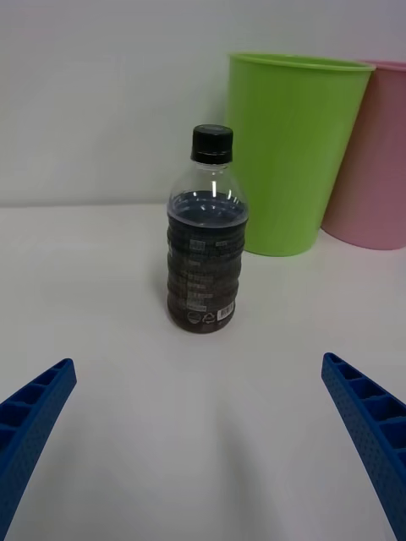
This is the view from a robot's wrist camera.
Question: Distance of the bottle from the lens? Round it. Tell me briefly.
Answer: Roughly 26 cm.

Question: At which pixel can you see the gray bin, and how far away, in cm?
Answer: The camera can't see the gray bin from here.

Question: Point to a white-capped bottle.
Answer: This image doesn't seem to have a white-capped bottle in it.

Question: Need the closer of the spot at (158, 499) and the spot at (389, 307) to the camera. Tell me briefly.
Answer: The spot at (158, 499) is nearer.

